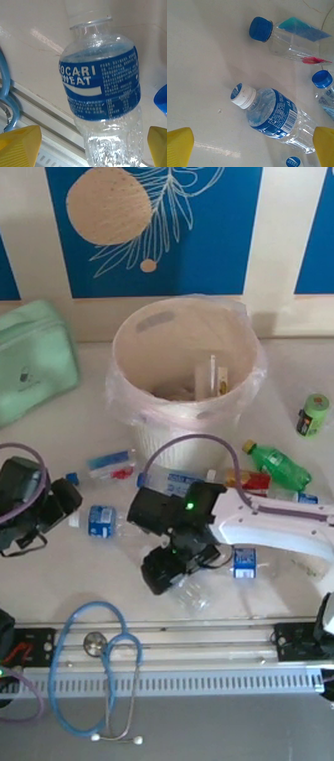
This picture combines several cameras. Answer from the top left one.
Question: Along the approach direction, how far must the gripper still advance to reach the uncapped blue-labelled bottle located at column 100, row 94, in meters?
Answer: 0.008

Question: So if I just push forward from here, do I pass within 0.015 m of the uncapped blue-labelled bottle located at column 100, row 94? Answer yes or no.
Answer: no

